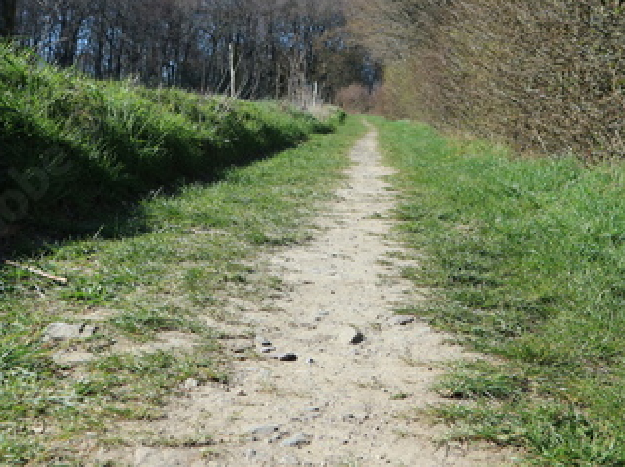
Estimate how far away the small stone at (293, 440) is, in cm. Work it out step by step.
Edge pixels: (280, 441), (310, 441)
True span ~ 8.2 cm
Span in the image = 310 - 280 = 30 px
Focal length ~ 590 px
Distance = focal length * true span / span in the image = 590 * 8.2 / 30 = 161.3 cm
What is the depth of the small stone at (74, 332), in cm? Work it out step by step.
Edge pixels: (44, 331), (95, 331)
True span ~ 19.7 cm
Span in the image = 95 - 44 = 51 px
Distance = focal length * true span / span in the image = 590 * 19.7 / 51 = 227.9 cm
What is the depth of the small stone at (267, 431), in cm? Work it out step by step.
Edge pixels: (251, 433), (279, 428)
True span ~ 8.2 cm
Span in the image = sqrt((279 - 251)**2 + (433 - 428)**2) = 28 px
Distance = focal length * true span / span in the image = 590 * 8.2 / 28 = 172.8 cm
